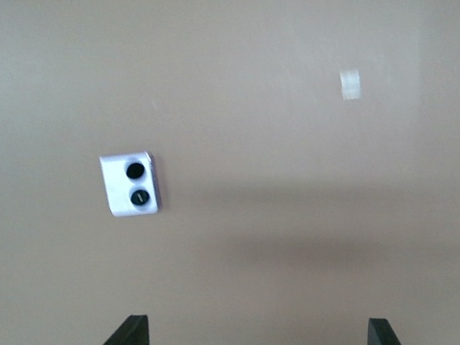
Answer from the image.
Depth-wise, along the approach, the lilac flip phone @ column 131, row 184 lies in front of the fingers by 15.1 in.
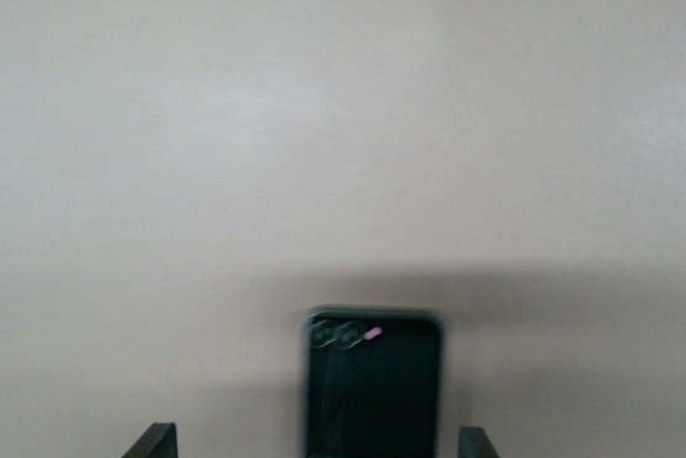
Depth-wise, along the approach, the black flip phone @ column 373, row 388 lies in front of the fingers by 3.5 in.
